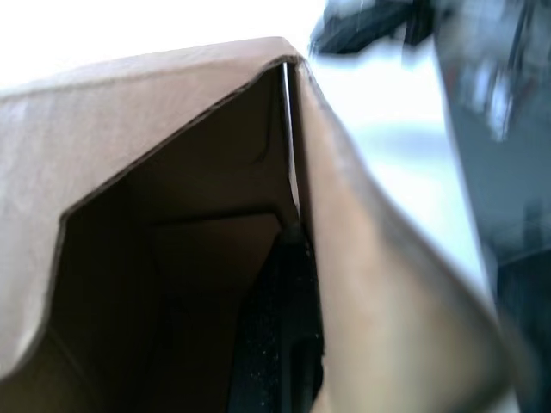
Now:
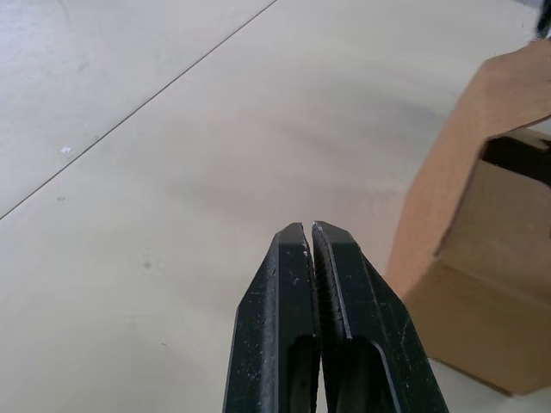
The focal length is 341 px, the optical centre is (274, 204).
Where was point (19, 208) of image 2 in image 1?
out of view
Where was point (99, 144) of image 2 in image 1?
out of view
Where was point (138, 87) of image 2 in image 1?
out of view
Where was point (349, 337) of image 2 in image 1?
on the gripper
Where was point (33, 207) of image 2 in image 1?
out of view
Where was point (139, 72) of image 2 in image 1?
out of view
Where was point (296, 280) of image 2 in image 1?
on the gripper
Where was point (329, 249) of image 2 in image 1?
on the gripper
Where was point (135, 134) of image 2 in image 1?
out of view
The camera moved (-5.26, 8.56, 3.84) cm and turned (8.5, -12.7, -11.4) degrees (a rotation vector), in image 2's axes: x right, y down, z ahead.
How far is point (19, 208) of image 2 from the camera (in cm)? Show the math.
In image 1: out of view, so can't triangulate
Estimated depth ~ 15.8 cm
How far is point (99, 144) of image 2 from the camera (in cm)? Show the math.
In image 1: out of view, so can't triangulate
Estimated depth ~ 19.0 cm
